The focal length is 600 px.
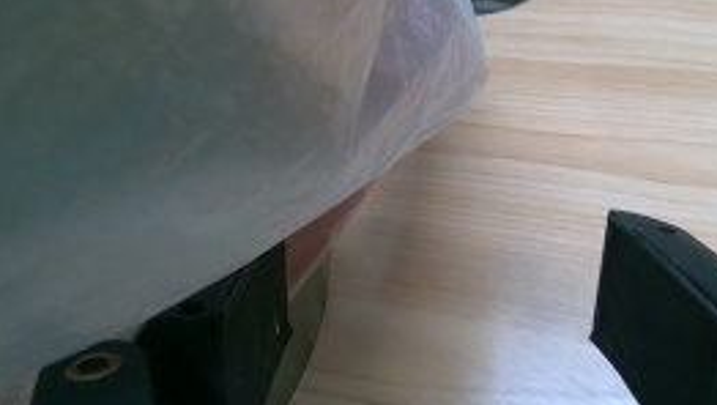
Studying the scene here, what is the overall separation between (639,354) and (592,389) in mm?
50

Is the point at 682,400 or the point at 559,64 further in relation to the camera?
the point at 559,64

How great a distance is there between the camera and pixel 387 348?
0.480 feet

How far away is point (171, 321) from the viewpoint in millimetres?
71

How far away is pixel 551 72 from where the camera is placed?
7.64 inches

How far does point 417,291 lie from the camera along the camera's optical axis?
0.507 feet

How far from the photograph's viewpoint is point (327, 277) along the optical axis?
0.16 metres

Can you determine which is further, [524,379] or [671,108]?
[671,108]

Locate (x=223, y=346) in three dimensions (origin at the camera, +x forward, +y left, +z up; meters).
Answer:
(0.071, 0.016, -0.017)

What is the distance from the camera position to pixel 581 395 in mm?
130

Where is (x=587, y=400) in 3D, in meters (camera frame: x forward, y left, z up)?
(0.129, -0.051, -0.044)

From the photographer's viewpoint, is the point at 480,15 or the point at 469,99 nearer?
the point at 469,99

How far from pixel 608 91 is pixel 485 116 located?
39mm

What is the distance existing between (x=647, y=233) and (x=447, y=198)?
86 millimetres

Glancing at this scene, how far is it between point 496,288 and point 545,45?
0.10 meters

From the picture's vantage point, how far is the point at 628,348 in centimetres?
8.8

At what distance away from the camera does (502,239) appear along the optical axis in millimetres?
159
